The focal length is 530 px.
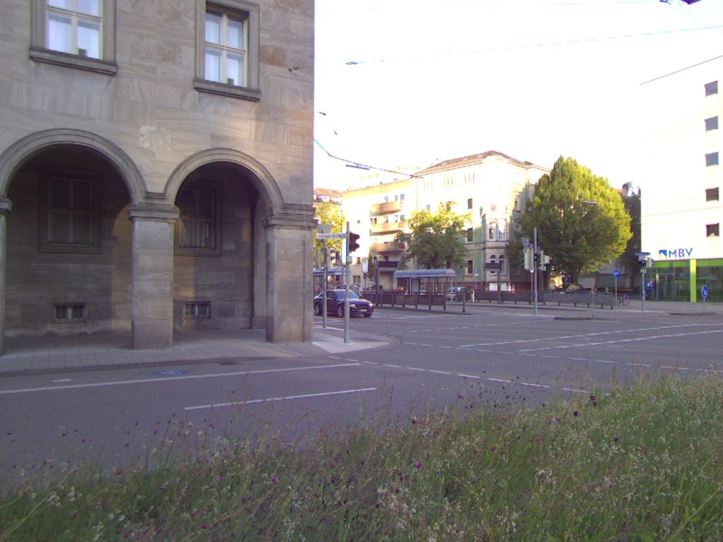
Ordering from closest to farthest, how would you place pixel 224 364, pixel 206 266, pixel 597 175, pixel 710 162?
pixel 224 364
pixel 206 266
pixel 710 162
pixel 597 175

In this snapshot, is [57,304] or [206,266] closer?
[57,304]

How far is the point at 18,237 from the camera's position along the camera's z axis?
14.7 m

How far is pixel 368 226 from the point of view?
7851 centimetres

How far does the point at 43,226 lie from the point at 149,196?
421cm

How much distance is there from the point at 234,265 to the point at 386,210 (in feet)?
193

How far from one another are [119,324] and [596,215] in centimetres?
5344

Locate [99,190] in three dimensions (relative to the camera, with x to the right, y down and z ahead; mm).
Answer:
(-7792, -2301, 15715)

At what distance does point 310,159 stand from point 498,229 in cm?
5256

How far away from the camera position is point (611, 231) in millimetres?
55501

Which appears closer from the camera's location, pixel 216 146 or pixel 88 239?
pixel 216 146

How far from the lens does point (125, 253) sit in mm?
16098

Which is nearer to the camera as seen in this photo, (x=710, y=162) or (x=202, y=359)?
(x=202, y=359)

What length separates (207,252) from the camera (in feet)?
56.7

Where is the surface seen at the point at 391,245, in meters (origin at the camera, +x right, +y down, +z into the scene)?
(4.13, -3.43, 72.87)

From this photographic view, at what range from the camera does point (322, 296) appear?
21.7 metres

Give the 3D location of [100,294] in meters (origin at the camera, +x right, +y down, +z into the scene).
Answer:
(-7.77, 0.67, 15.70)

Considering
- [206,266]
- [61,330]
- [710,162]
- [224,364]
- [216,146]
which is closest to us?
[224,364]

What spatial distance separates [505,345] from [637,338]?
4.31 m

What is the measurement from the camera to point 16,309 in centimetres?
1467

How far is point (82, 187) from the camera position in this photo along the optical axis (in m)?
15.8

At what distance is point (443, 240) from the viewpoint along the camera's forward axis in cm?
6261

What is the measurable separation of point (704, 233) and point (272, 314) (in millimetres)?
51187
